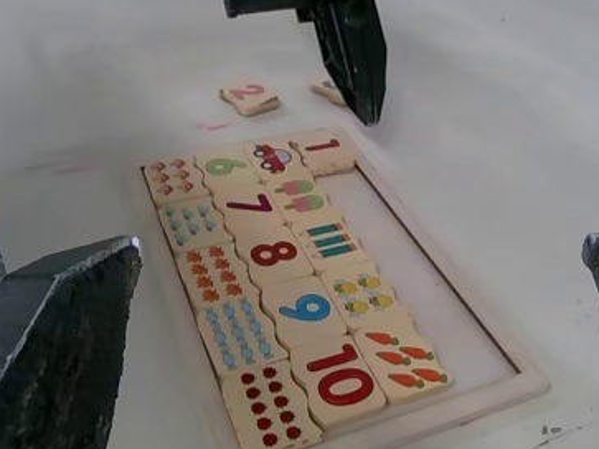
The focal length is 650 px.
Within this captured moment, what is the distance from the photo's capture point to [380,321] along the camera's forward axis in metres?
0.270

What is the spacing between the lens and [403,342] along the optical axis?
0.856ft

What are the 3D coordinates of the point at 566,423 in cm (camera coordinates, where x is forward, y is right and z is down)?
(23.9, 9.9, 7.4)

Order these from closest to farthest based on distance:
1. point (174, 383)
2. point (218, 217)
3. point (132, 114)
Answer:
point (174, 383)
point (218, 217)
point (132, 114)

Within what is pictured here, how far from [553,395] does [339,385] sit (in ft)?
0.275

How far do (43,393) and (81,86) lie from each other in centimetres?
38.6

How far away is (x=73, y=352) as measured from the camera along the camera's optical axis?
77 millimetres

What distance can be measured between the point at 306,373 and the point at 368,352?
0.089 ft

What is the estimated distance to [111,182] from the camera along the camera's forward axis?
34.0 centimetres

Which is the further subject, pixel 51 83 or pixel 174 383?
pixel 51 83

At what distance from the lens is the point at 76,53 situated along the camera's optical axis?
45.7cm

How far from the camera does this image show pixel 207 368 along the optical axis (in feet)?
0.818

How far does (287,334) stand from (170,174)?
12.6 cm

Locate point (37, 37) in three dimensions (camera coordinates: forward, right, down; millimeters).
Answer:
(475, -196, -140)

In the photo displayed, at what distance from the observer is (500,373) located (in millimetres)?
254

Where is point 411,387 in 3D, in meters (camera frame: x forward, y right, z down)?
(0.245, 0.042, 0.061)

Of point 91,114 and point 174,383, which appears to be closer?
point 174,383

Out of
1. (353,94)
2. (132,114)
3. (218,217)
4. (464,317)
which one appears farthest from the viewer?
(132,114)

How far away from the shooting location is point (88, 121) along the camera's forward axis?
0.387 meters

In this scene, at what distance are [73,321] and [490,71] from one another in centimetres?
44.2

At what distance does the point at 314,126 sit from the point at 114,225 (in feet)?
0.468

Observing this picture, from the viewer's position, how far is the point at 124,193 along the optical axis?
33.3cm

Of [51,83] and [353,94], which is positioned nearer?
[353,94]
